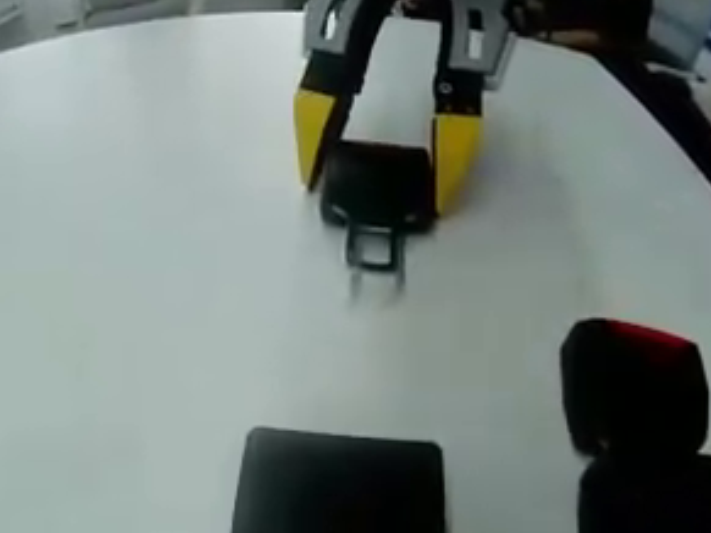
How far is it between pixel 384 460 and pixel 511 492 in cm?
5.8

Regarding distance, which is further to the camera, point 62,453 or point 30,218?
point 30,218

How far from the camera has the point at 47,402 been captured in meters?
0.153

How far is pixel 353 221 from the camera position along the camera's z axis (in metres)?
0.228

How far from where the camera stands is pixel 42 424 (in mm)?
146

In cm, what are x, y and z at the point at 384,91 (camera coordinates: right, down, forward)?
(2.4, -13.5, 38.2)

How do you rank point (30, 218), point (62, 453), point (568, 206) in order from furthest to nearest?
point (568, 206)
point (30, 218)
point (62, 453)

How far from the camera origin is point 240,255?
0.217 meters

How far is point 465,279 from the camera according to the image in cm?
21.6

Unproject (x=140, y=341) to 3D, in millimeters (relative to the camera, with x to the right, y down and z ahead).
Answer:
(-78, 25, 177)

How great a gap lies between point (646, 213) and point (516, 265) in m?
0.127

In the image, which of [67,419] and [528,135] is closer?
[67,419]

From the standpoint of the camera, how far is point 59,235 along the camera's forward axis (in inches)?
8.93

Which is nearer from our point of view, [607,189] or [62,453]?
[62,453]

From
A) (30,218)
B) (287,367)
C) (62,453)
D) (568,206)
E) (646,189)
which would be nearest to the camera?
(62,453)

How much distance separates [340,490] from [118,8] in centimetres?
353.9

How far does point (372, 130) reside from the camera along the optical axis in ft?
1.059

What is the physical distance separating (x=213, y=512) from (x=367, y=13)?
9.26 inches

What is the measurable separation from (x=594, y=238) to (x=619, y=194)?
0.068 metres

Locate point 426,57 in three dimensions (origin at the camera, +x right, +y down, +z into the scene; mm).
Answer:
(69, -205, 472)

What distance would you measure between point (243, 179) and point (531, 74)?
1.139ft

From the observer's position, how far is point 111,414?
0.151 meters

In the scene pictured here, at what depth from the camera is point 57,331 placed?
17.8 centimetres
